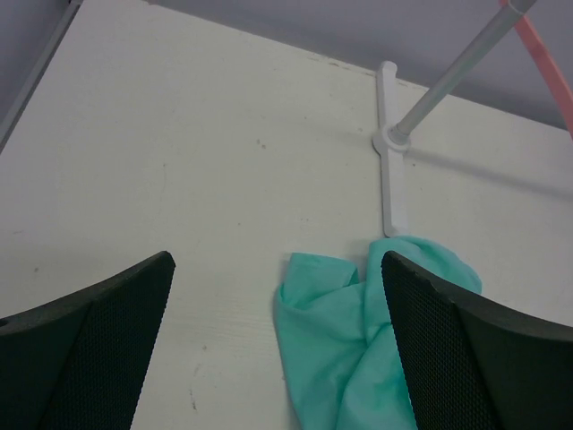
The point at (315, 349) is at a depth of 15.6in.
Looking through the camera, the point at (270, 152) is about 20.2in away.
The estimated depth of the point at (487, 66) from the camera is 27.7in.
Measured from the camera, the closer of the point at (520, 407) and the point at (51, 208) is the point at (520, 407).
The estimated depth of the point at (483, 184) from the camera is 24.6in.
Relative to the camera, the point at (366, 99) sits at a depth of 24.8in.
